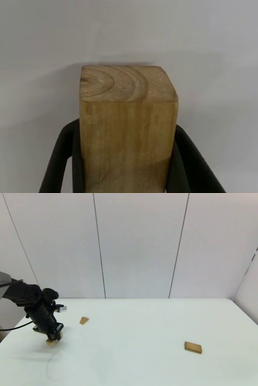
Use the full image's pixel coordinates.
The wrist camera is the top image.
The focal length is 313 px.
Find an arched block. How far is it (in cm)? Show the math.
Pixel: (125, 158)
Edge pixels: (81, 152), (171, 152)
Span in the image = 171 - 81 = 90 px
Real span ≈ 3.0 cm
Distance from the camera = focal length * real span / span in the image = 313 * 3.0 / 90 = 10.4 cm
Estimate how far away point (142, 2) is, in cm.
11.3
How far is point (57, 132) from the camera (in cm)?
14.1
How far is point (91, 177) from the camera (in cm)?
11.0
